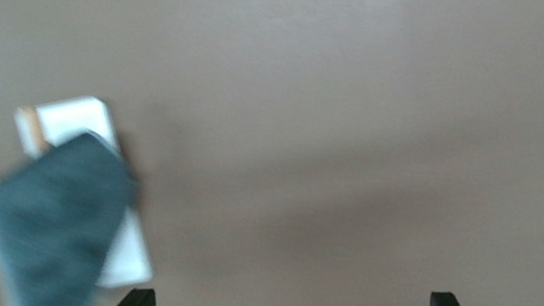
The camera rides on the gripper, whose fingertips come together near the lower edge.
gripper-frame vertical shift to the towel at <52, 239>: 3.2 in down
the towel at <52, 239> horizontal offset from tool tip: 10.5 in left
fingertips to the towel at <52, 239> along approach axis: 11.6 in
